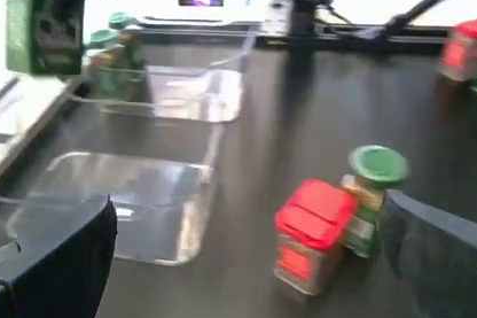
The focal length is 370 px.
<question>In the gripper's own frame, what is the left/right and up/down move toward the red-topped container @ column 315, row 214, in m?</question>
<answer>0.07 right / 0.10 down</answer>
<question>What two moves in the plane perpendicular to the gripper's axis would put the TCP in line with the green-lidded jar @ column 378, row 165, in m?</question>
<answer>0.13 right / 0.06 down</answer>
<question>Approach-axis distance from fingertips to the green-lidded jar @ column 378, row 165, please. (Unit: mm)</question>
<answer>188</answer>
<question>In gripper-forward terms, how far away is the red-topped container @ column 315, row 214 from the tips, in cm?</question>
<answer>17</answer>
